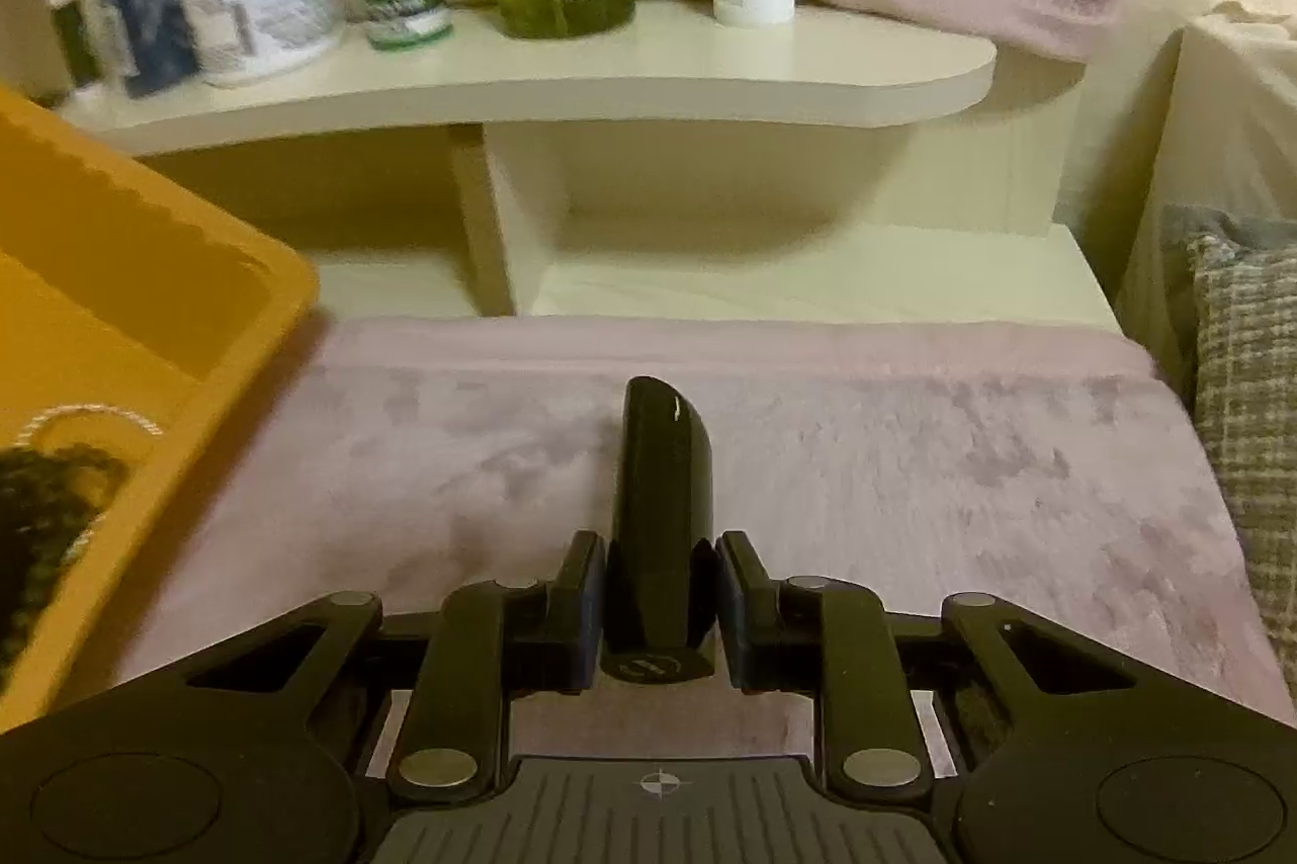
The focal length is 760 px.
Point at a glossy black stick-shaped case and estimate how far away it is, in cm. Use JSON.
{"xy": [662, 479], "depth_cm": 14.7}
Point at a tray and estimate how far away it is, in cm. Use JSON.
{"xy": [95, 236], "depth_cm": 22.5}
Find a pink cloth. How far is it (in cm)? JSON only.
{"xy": [915, 468], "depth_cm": 20.9}
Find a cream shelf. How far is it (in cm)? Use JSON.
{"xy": [560, 84], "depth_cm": 20.5}
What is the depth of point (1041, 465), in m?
0.204
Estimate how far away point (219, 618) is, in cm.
18.0
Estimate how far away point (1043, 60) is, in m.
0.252
